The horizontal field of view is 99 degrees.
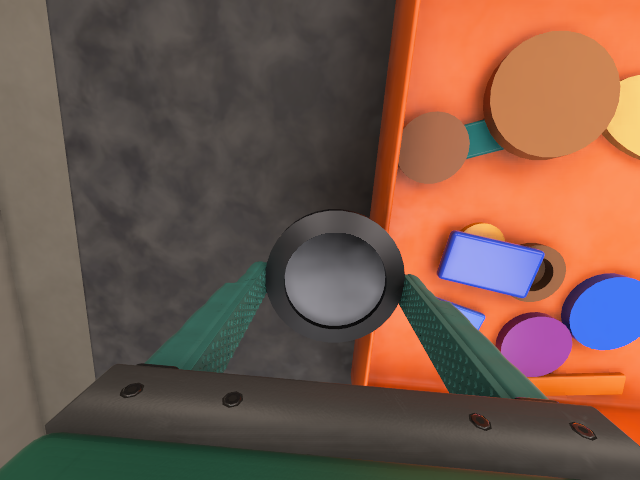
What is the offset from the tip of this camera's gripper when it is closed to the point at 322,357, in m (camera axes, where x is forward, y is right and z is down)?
(0.146, -0.007, 0.119)

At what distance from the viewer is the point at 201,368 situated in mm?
95

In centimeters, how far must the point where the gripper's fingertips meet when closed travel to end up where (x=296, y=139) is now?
16.8

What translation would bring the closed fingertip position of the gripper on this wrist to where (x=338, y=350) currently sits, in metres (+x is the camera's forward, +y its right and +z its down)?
(0.142, 0.013, 0.109)

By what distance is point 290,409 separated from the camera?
0.207ft

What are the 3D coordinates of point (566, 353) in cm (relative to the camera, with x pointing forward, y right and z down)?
(31.9, 28.9, 13.3)

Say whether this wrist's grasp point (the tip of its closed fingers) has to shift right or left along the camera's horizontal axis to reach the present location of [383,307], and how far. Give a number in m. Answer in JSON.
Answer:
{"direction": "right", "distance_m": 0.035}

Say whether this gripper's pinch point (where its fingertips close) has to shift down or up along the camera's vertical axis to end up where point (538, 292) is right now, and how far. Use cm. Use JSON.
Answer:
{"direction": "down", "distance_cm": 2.6}

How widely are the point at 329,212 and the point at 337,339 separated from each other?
0.095 m

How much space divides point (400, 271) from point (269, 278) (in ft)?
0.305

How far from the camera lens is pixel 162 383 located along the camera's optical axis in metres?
0.068

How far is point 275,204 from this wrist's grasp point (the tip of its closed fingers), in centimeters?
14.0

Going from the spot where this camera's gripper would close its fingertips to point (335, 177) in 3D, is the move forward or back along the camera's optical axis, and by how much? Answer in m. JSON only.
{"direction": "forward", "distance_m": 0.094}

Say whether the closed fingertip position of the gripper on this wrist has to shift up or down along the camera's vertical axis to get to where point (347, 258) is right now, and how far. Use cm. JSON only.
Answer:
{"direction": "up", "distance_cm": 1.9}

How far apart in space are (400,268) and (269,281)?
0.093m

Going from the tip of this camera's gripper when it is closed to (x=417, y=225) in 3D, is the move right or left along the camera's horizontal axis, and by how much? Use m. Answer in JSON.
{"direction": "right", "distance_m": 0.098}

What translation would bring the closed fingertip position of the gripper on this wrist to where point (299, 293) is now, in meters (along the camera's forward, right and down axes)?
(-0.008, -0.025, 0.006)

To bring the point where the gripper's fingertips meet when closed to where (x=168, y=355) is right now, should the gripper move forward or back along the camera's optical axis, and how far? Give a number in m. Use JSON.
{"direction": "back", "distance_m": 0.112}

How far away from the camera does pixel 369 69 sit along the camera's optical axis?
0.898ft

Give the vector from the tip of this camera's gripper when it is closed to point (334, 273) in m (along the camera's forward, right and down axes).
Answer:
(-0.011, 0.000, -0.008)
